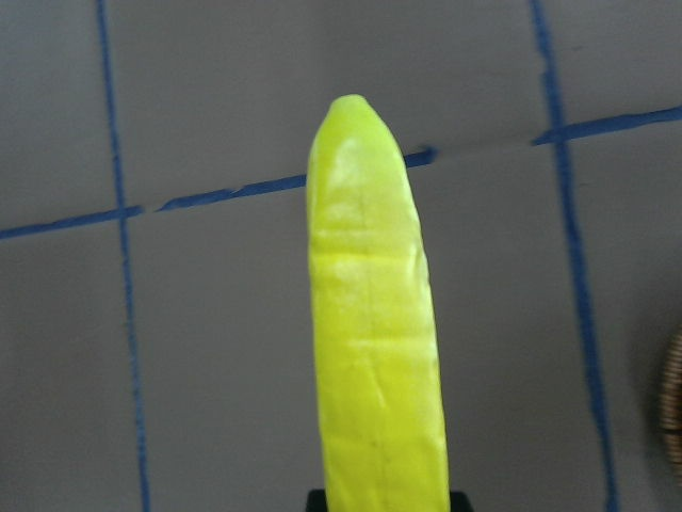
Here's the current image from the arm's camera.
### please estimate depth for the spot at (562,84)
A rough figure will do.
35 centimeters

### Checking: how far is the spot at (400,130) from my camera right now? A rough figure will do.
39 centimeters

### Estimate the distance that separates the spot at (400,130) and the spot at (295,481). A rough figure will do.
30 centimeters

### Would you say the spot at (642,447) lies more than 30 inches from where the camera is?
no

